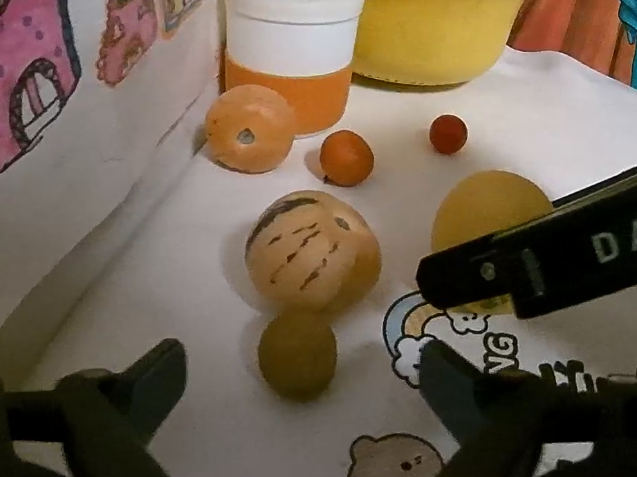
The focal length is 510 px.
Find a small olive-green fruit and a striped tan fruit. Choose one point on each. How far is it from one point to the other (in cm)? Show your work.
Small olive-green fruit: at (298, 353), depth ≈ 15.9 cm
Striped tan fruit: at (312, 253), depth ≈ 16.9 cm
Difference in the image plane ≈ 3.2 cm
Depth difference = 16.9 − 15.9 = 1.0 cm
Total distance = √(difference in the image plane² + depth difference²) = √(3.2² + 1.0²) = 3.4 cm
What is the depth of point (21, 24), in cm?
12.3
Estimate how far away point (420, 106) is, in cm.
36.0
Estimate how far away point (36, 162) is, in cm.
14.3
